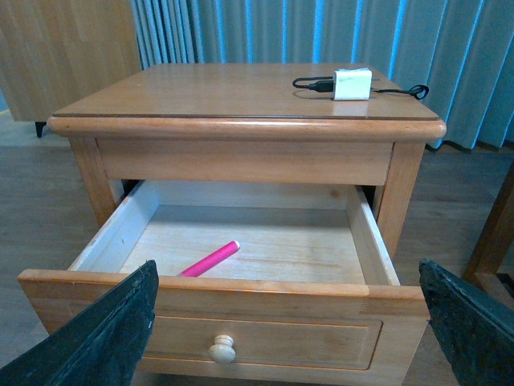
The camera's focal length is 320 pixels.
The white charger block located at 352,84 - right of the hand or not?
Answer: Yes.
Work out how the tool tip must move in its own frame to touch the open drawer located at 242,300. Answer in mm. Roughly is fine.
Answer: Left 22 mm, down 145 mm and forward 117 mm.
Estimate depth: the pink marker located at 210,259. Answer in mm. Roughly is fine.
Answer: Approx. 439 mm.
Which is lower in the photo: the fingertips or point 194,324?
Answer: Point 194,324.
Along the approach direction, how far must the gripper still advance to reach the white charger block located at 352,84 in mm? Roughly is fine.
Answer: Approx. 367 mm.
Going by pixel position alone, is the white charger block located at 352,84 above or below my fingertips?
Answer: Above.
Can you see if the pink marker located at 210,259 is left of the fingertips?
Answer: Yes.
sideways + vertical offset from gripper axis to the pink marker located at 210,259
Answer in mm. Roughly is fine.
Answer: Left 73 mm and down 224 mm.
